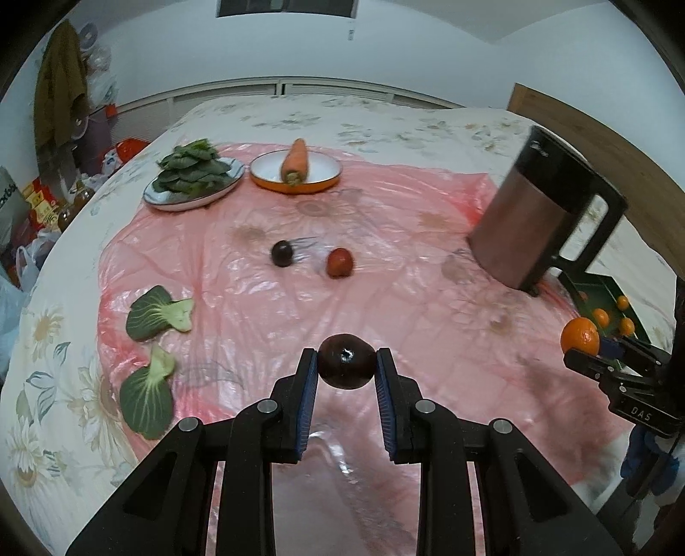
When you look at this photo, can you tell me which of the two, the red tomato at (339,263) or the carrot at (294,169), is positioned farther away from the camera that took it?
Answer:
The carrot lies farther out.
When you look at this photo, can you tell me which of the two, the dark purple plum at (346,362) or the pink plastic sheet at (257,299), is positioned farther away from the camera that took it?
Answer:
The pink plastic sheet lies farther out.
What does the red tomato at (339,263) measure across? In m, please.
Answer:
About 0.031 m.
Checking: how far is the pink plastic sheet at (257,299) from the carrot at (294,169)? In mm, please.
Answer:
236 mm
